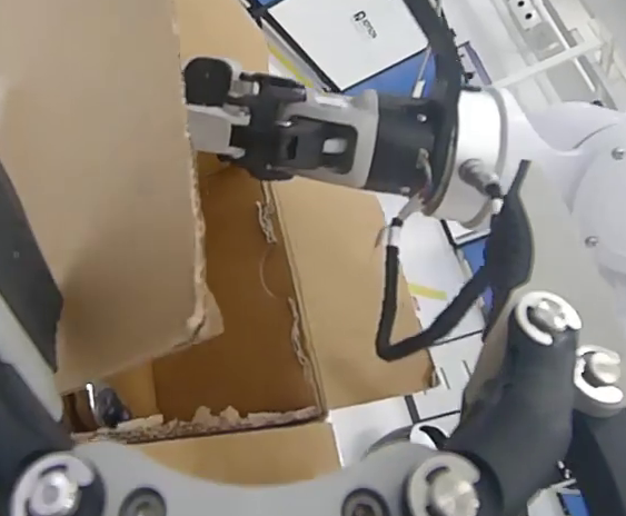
Distance of the spot at pixel (619, 434) from the lens? Report lengths in inches. Roughly is fine.
3 in

Of the spot at pixel (310, 13) and the spot at pixel (423, 170), which one is farther from the camera?
the spot at pixel (310, 13)

please estimate depth for the spot at pixel (534, 427)
Report lengths in inches. Roughly is fine.
3 in

